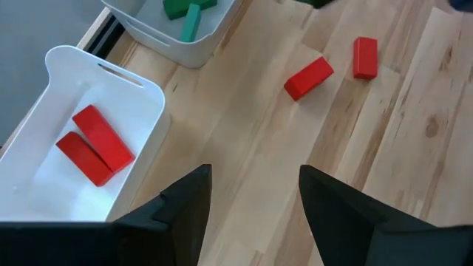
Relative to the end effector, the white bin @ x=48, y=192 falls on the left.
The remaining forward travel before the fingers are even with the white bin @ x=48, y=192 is one hundred fifty-six millimetres.
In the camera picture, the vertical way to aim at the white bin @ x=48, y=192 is down.
